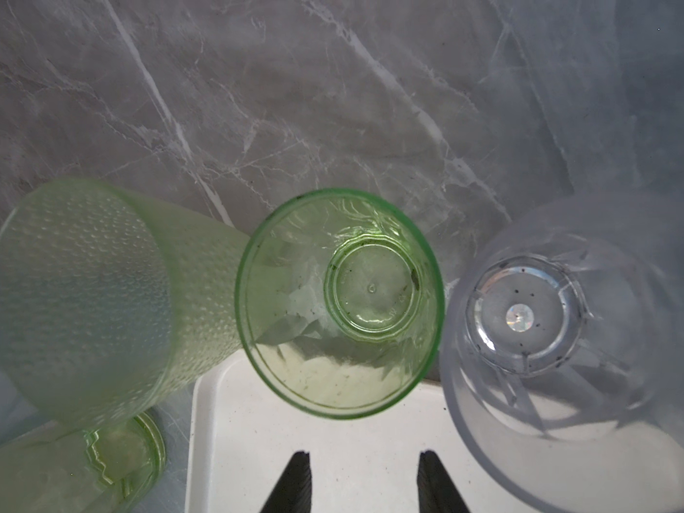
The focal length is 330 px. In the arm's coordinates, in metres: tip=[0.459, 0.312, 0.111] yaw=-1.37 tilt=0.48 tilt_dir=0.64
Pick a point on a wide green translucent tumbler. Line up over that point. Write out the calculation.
Wide green translucent tumbler: at (72, 294)
Where the gripper would land: (401, 370)
Offset right in the image ≈ -0.126 m
Offset up in the image ≈ 0.045 m
Image right, in the arm's axes = (cos(yaw), sin(yaw)) = (cos(-1.37), sin(-1.37)) = (0.199, -0.980)
Image up, in the arm's axes = (-sin(yaw), cos(yaw)) = (0.980, 0.199)
Move = offset right * image right + offset up * image up = -0.126 * (0.199, -0.980) + 0.045 * (0.980, 0.199) = (0.019, 0.132) m
Goal = tip + move = (0.459, 0.312) + (0.019, 0.132) = (0.478, 0.444) m
Length of the move = sqrt(0.019^2 + 0.132^2) = 0.133 m
Lined up already (within 0.02 m)? 0.133 >= 0.02, so no
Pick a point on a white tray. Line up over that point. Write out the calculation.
White tray: at (250, 429)
Where the gripper would land: (401, 370)
Offset right in the image ≈ -0.094 m
Offset up in the image ≈ -0.039 m
Image right, in the arm's axes = (cos(yaw), sin(yaw)) = (cos(-1.37), sin(-1.37)) = (0.199, -0.980)
Image up, in the arm's axes = (-sin(yaw), cos(yaw)) = (0.980, 0.199)
Move = offset right * image right + offset up * image up = -0.094 * (0.199, -0.980) + (-0.039) * (0.980, 0.199) = (-0.057, 0.084) m
Goal = tip + move = (0.459, 0.312) + (-0.057, 0.084) = (0.402, 0.396) m
Length of the move = sqrt((-0.057)^2 + 0.084^2) = 0.102 m
Lined up already (within 0.02 m)? 0.102 >= 0.02, so no
